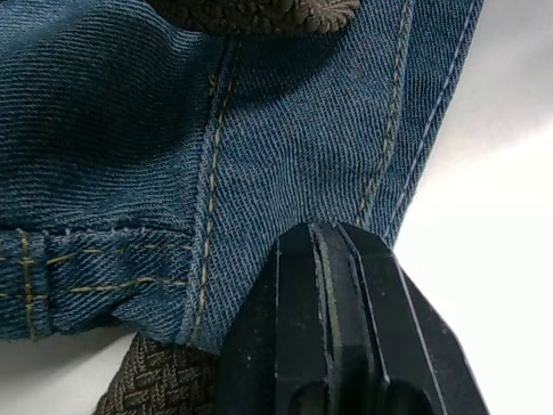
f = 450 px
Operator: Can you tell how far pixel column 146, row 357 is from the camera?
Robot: Roughly 9.0 cm.
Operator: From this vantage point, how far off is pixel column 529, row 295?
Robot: Roughly 10.4 cm.
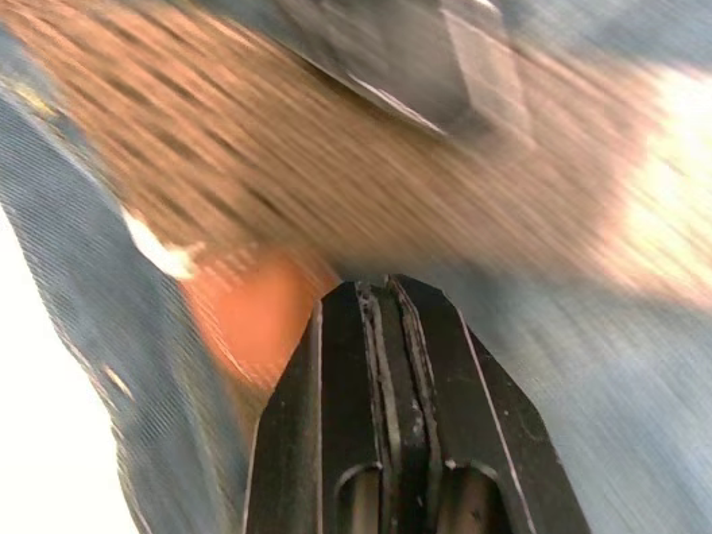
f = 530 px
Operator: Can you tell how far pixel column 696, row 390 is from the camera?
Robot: Roughly 10.1 cm.
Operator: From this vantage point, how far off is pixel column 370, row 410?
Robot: Roughly 6.2 cm.
